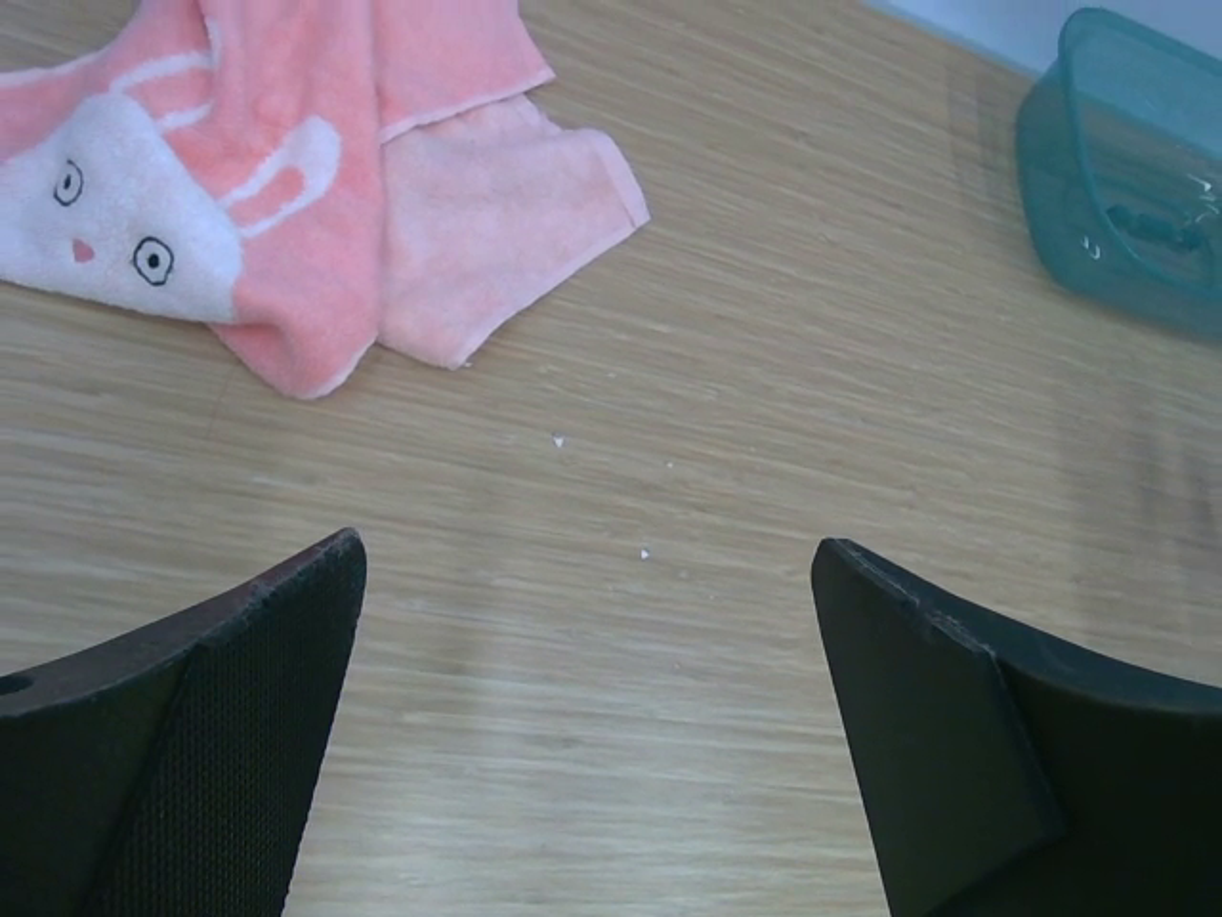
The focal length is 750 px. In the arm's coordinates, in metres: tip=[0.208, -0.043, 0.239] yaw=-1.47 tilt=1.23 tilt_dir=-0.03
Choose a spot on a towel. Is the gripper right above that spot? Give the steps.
Towel: at (319, 180)
Where the gripper would land: (438, 648)
Offset right in the image ≈ -0.077 m
Offset up in the image ≈ 0.214 m
Image right, in the arm's axes = (cos(yaw), sin(yaw)) = (cos(-1.47), sin(-1.47)) = (0.101, -0.995)
Image up, in the arm's axes = (-sin(yaw), cos(yaw)) = (0.995, 0.101)
Move = offset right · image right + offset up · image up = -0.077 · (0.101, -0.995) + 0.214 · (0.995, 0.101) = (0.205, 0.098) m
New position = tip + move = (0.208, -0.043) + (0.205, 0.098) = (0.413, 0.055) m
Length of the move = √(0.205² + 0.098²) = 0.227 m
Lined up (within 0.02 m)? 0.227 ≥ 0.02, so no
